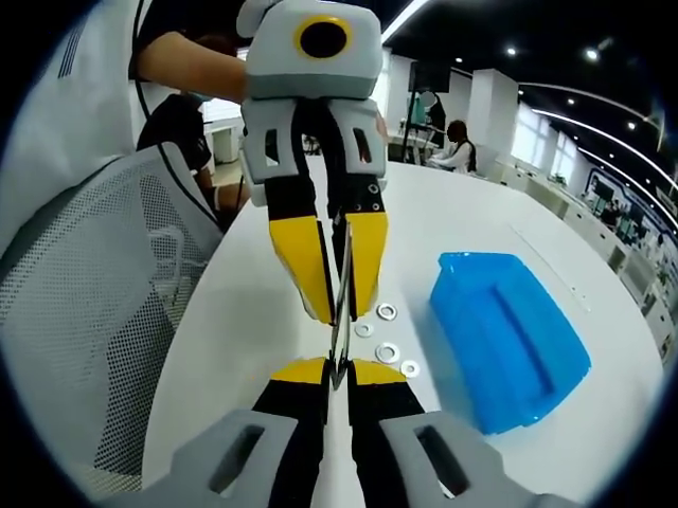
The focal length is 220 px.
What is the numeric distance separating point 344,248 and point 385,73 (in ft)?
15.345

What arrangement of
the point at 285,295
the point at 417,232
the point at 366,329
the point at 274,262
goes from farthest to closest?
the point at 417,232 → the point at 274,262 → the point at 285,295 → the point at 366,329

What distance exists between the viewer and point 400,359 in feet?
0.537

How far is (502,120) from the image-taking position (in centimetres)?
274.7

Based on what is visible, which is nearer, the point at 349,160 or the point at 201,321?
the point at 349,160

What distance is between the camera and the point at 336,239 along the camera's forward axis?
10.8 centimetres

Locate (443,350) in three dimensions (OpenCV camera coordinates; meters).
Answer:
(0.089, 0.080, 0.170)

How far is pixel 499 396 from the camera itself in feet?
0.331

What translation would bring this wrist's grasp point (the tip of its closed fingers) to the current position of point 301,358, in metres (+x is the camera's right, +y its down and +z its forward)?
(-0.034, 0.014, 0.033)

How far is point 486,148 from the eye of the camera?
1.874 meters

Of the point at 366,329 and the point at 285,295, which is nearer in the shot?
the point at 366,329

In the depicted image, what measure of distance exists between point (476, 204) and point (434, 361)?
493 millimetres

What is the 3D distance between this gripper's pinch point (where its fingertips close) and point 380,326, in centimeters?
7.1

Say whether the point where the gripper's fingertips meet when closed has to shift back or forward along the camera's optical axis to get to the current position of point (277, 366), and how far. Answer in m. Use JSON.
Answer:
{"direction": "forward", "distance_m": 0.024}

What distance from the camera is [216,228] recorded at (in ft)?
0.922

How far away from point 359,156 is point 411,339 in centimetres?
15.2

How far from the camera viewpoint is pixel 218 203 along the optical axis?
0.754 metres

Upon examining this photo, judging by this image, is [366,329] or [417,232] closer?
[366,329]

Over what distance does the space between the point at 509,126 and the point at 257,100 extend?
16.089 feet

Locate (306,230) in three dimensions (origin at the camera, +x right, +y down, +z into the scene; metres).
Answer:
(-0.014, -0.012, 0.091)

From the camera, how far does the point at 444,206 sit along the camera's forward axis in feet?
1.461

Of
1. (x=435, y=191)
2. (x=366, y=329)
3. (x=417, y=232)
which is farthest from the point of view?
(x=435, y=191)

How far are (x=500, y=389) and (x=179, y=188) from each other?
382mm

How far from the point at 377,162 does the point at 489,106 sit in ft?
14.700

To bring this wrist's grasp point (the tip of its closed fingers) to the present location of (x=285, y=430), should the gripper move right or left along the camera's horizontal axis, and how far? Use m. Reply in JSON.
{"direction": "left", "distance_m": 0.020}

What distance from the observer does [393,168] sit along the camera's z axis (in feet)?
2.235

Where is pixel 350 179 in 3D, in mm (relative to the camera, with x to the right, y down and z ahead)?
(4, -39, 103)
